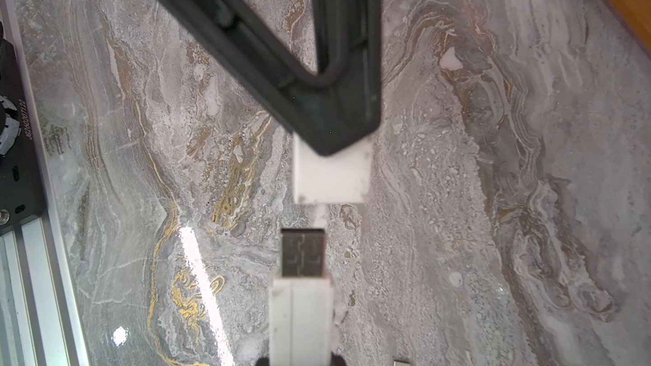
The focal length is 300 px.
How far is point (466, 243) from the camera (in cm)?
24.1
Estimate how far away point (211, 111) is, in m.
0.290
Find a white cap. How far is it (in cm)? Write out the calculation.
Location: (330, 175)
Edge pixels: (292, 169), (371, 169)
Span in pixels = 371 − 292 = 79 px
Physical span ≈ 1.8 cm
Distance = focal length × physical span ÷ span in pixels = 300 × 1.8 ÷ 79 = 6.8 cm
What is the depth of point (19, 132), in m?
0.302
